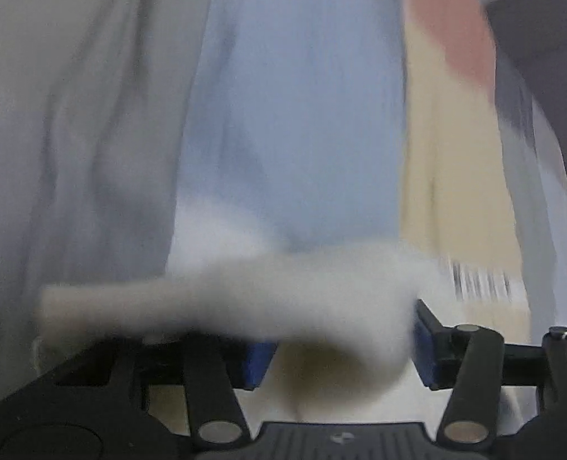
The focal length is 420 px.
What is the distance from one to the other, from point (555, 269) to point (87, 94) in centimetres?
56.5

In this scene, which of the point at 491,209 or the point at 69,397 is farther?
the point at 491,209

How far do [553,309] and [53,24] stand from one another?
57.6 cm

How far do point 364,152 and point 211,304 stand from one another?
0.657ft

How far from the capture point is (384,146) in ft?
0.952

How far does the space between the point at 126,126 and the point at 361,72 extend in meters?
0.186

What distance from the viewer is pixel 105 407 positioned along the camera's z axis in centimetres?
6.8

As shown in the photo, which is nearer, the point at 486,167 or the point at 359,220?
the point at 359,220

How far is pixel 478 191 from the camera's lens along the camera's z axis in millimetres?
369

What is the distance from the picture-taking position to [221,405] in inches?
2.84

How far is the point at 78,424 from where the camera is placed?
0.062 metres

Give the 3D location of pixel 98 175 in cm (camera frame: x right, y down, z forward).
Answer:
(-7.9, -2.3, 16.5)

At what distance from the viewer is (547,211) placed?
498 millimetres

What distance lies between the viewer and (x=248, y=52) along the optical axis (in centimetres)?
22.8

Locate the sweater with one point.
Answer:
(290,291)

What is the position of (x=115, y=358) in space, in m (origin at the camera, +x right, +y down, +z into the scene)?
(-0.040, 0.030, 0.089)

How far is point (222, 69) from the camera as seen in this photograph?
21.5cm

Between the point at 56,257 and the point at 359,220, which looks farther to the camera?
the point at 359,220
